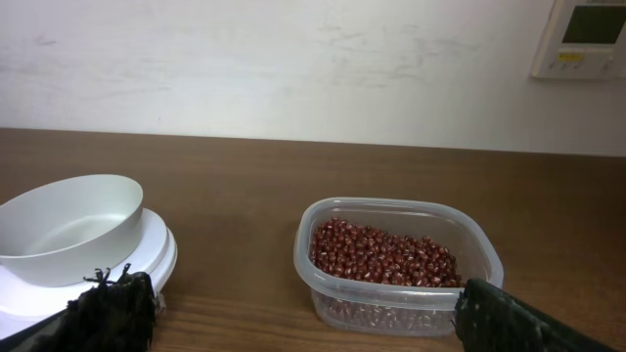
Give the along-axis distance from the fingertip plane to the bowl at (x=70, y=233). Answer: 0.187m.
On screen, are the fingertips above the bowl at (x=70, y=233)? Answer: No.
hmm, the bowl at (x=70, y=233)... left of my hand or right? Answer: Left.
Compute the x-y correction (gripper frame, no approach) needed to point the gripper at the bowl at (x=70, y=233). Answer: 0.239m to the left and 0.111m down.
